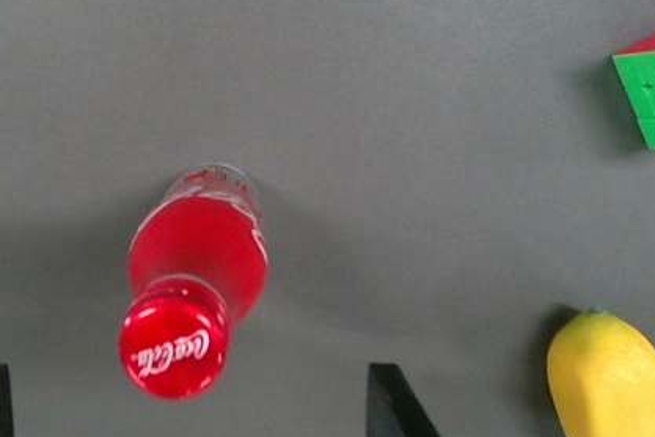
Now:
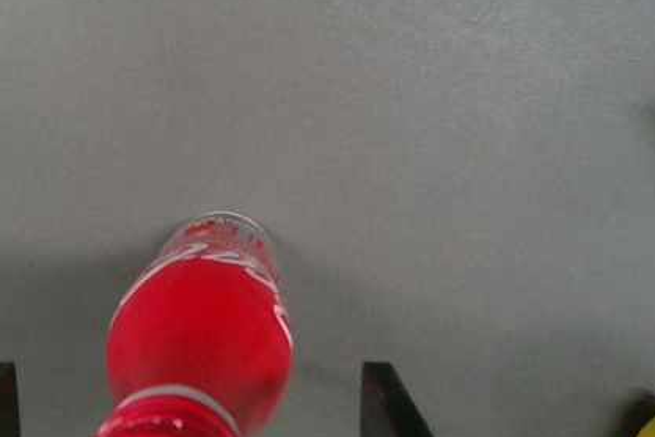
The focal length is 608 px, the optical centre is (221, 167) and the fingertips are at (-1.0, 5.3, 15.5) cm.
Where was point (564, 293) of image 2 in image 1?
[497, 226]
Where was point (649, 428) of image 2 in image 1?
[561, 332]
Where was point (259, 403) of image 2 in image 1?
[241, 299]
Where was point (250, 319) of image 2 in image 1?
[235, 240]
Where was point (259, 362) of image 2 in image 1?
[240, 268]
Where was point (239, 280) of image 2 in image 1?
[226, 212]
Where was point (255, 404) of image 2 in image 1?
[238, 296]
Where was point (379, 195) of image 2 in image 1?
[344, 148]
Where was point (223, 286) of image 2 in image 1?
[214, 216]
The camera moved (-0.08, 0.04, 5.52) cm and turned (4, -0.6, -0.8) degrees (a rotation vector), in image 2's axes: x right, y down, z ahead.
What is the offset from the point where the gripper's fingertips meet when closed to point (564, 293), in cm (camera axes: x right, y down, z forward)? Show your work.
Match in image 1: (497, 226)
Lens distortion: small
Without the rotation = (497, 226) rotated by (-4, 0.6, 0.8) degrees = (506, 274)
Shift in x = 506 - 564 = -58 px
Pixels from centre = 506 - 221 = 285 px
Depth = (focal length * move right - pixels from centre * move ahead) / shift = (608 * (-0.08) - 285 * 5.52) / (-58) = (-48.64 - 1573.2) / (-58) = -1621.84 / (-58) = 28.0 cm
Right of the camera: about 16.1 cm
Down from the camera: about 5.8 cm
Offset = (right, down, depth) - fingertips = (16.1, 5.8, 28.0) - (-1.0, 5.3, 15.5) = (17.1, 0.5, 12.5) cm
If I closed now, would that point be between the fingertips? no
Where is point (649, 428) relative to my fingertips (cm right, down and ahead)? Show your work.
Match in image 1: (561, 332)
Lens distortion: small
Without the rotation = (561, 332) rotated by (-4, 0.6, 0.8) degrees = (574, 385)
Shift in x = 574 - 649 = -75 px
Pixels from centre = 574 - 221 = 353 px
Depth = (focal length * move right - pixels from centre * move ahead) / shift = (608 * (-0.08) - 353 * 5.52) / (-75) = (-48.64 - 1948.56) / (-75) = -1997.2 / (-75) = 26.6 cm
Right of the camera: about 19.0 cm
Down from the camera: about 11.6 cm
Offset = (right, down, depth) - fingertips = (19.0, 11.6, 26.6) - (-1.0, 5.3, 15.5) = (20.0, 6.3, 11.1) cm
If I closed now, would that point be between the fingertips? no
